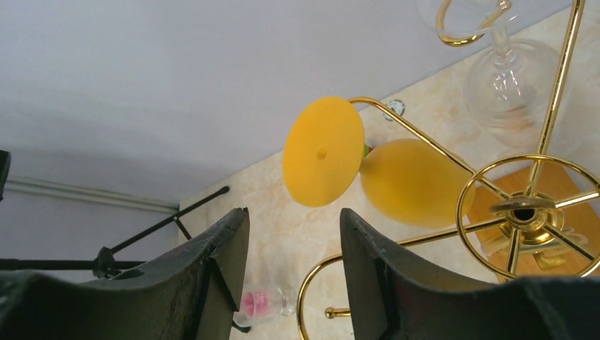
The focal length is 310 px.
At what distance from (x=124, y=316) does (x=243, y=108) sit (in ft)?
1.801

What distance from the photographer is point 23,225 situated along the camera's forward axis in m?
0.707

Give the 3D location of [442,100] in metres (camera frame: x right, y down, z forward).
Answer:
(0.233, -0.116, 0.497)

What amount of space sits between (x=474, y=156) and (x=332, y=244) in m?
0.279

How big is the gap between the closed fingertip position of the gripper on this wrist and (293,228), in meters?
0.502

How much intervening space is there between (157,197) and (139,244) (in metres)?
0.146

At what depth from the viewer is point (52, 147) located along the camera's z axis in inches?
24.51

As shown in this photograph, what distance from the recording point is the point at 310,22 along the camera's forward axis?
1.353 feet

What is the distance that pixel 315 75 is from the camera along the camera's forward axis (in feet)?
1.665

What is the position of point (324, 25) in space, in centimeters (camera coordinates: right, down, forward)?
(3.3, -20.1, 41.7)

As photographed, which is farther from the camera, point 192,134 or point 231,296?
point 192,134

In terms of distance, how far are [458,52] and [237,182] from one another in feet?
1.870

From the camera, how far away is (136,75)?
470mm

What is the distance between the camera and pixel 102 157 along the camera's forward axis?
68.1cm

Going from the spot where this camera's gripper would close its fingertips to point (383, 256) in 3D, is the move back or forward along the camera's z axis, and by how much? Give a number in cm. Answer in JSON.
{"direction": "back", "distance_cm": 6.2}

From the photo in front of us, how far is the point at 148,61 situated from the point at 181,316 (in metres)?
0.472

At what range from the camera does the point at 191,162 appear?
0.748m

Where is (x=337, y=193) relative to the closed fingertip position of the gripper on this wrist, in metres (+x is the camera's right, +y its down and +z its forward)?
(0.026, -0.008, 0.033)

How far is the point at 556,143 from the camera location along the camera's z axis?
38.6cm

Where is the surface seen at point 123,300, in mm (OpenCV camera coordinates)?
(-26, 19, 44)

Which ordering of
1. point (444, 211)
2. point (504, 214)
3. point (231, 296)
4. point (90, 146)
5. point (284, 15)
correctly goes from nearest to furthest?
point (231, 296), point (504, 214), point (444, 211), point (284, 15), point (90, 146)

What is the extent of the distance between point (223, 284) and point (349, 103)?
13.6cm

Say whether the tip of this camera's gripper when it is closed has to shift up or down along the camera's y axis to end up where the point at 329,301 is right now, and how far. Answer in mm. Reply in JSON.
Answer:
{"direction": "down", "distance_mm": 210}

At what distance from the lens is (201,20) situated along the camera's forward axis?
1.292 feet

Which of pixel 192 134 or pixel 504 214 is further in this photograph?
pixel 192 134

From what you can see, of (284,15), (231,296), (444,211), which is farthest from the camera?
(284,15)
